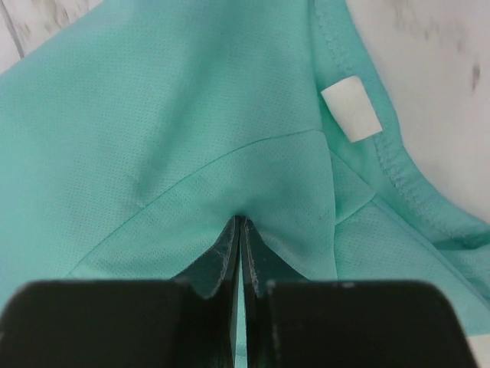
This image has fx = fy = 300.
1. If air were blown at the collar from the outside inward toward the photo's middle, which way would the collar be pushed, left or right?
left
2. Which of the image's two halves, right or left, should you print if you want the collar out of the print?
left
